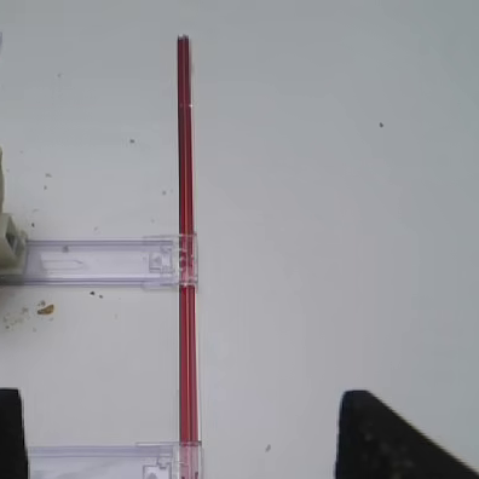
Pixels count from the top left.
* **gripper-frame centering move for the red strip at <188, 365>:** 5 mm right; 111 mm down
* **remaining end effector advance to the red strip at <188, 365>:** 214 mm
